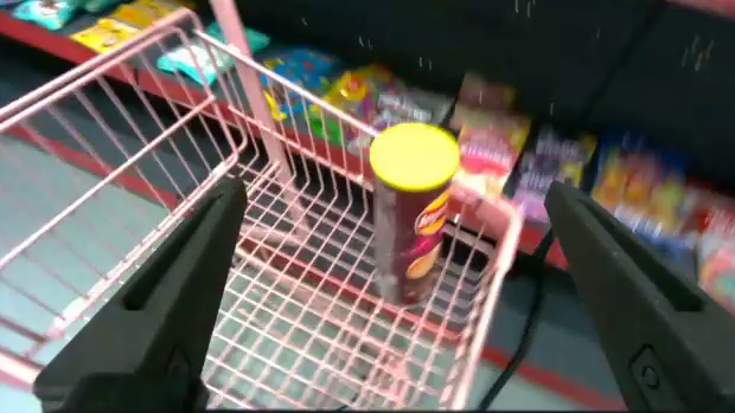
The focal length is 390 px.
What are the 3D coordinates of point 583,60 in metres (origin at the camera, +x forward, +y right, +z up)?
(0.688, 0.391, 0.263)

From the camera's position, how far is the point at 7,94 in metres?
1.354

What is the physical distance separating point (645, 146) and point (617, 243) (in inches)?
31.54

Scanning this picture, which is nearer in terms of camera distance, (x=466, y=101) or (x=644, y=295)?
(x=644, y=295)

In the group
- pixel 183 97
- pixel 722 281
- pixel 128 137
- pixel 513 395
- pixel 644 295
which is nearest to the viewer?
pixel 644 295

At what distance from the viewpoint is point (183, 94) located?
0.755 m

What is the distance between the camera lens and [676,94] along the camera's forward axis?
668 millimetres

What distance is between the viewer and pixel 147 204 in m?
1.080

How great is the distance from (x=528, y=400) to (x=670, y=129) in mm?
684

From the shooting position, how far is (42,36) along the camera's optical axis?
0.864m

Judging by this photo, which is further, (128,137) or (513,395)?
(128,137)

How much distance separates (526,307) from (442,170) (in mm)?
824

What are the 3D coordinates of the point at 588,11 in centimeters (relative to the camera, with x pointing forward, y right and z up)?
(62.8, 36.4, 32.2)

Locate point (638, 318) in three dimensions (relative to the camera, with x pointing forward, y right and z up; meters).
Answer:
(0.082, 0.059, -0.024)

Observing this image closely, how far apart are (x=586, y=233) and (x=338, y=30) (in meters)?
0.843

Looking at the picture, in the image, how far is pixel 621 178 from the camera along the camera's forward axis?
2.211 feet

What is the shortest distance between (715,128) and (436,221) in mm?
694

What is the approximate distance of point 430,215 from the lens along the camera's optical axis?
1.008 feet

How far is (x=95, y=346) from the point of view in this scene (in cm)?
6.9

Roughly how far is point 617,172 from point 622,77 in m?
0.170

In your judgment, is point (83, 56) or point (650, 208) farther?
point (83, 56)

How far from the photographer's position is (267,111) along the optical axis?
525mm

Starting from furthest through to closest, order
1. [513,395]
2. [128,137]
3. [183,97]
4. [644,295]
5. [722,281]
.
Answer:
[128,137]
[513,395]
[183,97]
[722,281]
[644,295]
